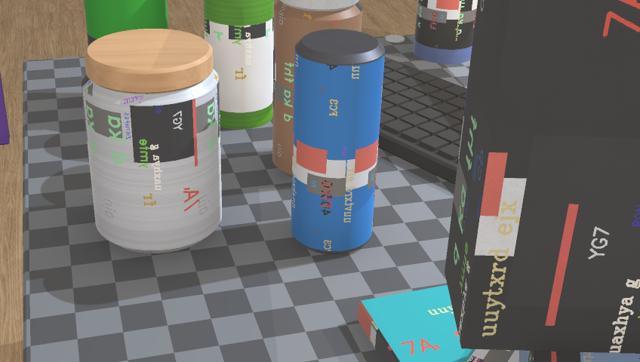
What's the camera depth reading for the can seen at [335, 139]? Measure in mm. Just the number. 512
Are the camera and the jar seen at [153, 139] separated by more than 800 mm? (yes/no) no
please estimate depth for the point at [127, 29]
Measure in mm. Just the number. 681
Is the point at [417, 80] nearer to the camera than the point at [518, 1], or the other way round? point at [518, 1]
